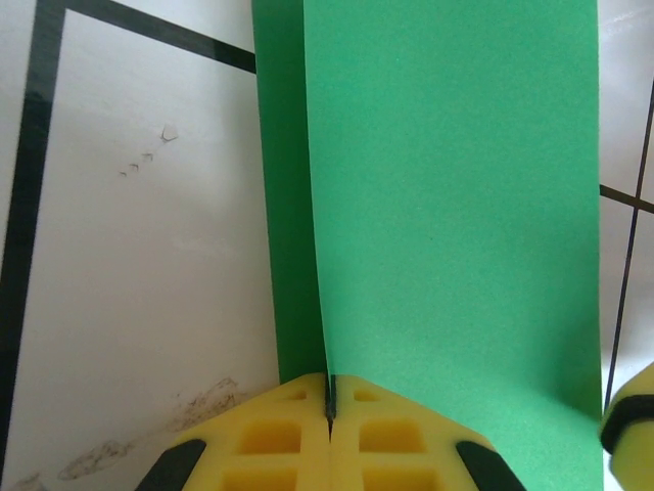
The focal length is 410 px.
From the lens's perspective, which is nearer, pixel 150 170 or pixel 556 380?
pixel 150 170

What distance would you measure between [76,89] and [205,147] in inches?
0.90

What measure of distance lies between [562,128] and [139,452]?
138mm

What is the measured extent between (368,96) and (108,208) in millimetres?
59

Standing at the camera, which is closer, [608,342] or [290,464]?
[290,464]

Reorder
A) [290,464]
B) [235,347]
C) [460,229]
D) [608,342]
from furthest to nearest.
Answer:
[608,342]
[460,229]
[235,347]
[290,464]

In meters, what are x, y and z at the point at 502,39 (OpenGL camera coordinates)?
(0.047, 0.056, -0.107)

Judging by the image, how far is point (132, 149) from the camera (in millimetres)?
72

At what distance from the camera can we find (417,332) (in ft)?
0.34

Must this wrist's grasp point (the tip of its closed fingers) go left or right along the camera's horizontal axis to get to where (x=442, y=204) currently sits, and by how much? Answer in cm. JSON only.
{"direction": "right", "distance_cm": 2.9}

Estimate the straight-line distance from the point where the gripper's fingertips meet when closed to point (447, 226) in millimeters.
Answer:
51

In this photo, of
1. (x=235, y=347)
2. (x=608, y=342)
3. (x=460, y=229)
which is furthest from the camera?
(x=608, y=342)

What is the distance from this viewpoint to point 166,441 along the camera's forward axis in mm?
79

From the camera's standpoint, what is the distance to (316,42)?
0.09 meters

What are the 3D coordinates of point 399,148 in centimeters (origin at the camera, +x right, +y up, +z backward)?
(1.8, 2.4, -9.6)

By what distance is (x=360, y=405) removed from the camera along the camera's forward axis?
0.07 meters

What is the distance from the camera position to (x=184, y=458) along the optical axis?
60mm

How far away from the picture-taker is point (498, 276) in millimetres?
113

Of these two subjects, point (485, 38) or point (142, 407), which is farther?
point (485, 38)

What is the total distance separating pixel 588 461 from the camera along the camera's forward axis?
13.7 cm

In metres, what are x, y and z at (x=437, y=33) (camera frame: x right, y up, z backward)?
(0.028, 0.053, -0.099)

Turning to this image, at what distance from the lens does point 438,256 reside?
104 millimetres

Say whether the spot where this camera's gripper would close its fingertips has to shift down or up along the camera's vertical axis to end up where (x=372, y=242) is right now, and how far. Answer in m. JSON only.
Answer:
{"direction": "up", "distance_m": 0.035}

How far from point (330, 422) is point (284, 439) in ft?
0.03

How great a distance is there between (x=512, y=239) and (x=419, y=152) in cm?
4.0

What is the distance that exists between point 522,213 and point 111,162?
10.5cm

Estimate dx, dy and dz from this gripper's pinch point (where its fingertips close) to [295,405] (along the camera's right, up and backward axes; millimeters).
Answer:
(-7, 5, 18)
